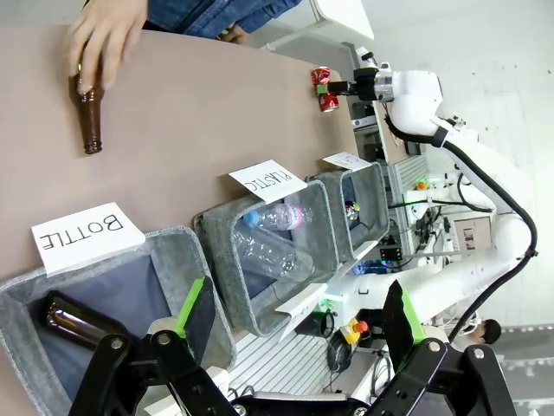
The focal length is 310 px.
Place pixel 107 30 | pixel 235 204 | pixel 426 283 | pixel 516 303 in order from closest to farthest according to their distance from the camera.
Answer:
pixel 107 30, pixel 235 204, pixel 426 283, pixel 516 303

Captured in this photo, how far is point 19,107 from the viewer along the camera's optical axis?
305 mm

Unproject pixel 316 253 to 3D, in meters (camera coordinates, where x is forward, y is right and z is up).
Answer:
(0.718, 0.091, -0.094)

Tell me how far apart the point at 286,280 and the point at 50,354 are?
0.493 m

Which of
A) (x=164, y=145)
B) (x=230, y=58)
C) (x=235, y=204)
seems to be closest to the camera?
(x=164, y=145)

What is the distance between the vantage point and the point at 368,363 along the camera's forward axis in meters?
1.163

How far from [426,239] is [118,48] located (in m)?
2.219

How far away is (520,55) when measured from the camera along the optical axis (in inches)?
84.53

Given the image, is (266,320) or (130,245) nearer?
(130,245)

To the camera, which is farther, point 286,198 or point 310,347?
point 310,347

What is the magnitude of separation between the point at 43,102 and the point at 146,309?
1.130 feet

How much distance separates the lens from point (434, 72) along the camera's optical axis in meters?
2.801

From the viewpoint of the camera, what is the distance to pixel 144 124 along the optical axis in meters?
0.466

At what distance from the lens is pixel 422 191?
188.4cm

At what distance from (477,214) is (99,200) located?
2934 millimetres

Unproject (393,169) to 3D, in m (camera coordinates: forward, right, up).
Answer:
(1.824, 0.713, 0.264)

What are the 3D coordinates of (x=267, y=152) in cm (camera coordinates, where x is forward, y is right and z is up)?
(69.2, -2.0, 13.3)

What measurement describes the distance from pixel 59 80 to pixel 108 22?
0.117 metres

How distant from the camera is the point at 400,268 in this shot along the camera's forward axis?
202.2 centimetres

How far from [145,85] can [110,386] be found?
0.504 meters

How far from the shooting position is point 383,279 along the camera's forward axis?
0.923 metres

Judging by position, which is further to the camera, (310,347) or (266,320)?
(310,347)

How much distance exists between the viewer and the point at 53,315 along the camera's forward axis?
11.48 inches
